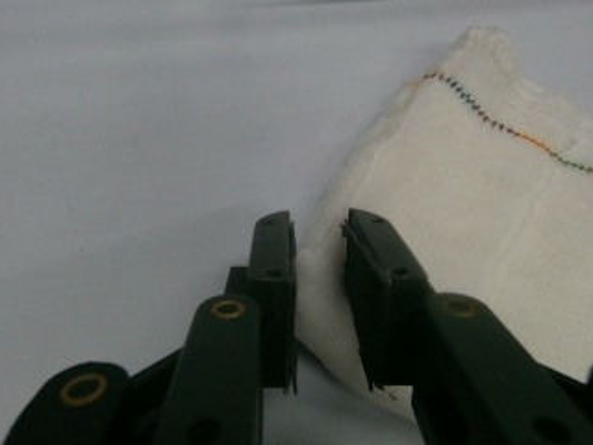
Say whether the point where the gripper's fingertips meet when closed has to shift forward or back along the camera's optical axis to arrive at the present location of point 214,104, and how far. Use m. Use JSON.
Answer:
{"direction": "forward", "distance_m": 0.025}

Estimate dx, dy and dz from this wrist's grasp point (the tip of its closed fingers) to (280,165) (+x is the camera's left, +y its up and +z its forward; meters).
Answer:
(0.010, 0.026, 0.021)

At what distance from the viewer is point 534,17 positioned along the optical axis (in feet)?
0.653

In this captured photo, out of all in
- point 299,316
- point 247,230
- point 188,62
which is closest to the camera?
point 299,316

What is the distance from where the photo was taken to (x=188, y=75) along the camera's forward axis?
0.468ft

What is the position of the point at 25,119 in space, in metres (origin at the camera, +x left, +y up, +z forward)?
(0.086, 0.032, 0.122)

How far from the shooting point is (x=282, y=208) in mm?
128

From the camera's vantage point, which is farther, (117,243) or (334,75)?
(334,75)

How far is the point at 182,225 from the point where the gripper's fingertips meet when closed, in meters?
0.039

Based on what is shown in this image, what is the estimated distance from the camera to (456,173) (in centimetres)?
12.4

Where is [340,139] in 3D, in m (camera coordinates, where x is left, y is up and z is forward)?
(-0.015, 0.029, 0.144)

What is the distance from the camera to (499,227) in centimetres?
11.9

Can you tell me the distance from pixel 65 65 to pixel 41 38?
1.6 cm

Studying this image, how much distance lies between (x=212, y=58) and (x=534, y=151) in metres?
0.120

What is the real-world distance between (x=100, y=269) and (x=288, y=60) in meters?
0.102

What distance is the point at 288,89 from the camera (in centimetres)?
14.9

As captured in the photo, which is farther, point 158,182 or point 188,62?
point 188,62

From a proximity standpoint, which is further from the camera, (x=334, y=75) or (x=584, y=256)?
(x=334, y=75)

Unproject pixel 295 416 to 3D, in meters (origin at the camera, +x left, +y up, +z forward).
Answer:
(0.000, -0.050, 0.104)

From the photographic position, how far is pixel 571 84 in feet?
0.602

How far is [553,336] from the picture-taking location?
10.7cm

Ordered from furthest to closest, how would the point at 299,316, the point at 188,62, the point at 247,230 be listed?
the point at 188,62, the point at 247,230, the point at 299,316

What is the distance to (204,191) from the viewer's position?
0.409 feet

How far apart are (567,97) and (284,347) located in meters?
0.170

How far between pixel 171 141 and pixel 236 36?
0.055m

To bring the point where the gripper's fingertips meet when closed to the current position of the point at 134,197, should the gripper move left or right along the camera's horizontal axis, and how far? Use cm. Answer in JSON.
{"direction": "left", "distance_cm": 5.3}

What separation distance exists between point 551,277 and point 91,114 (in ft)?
0.486
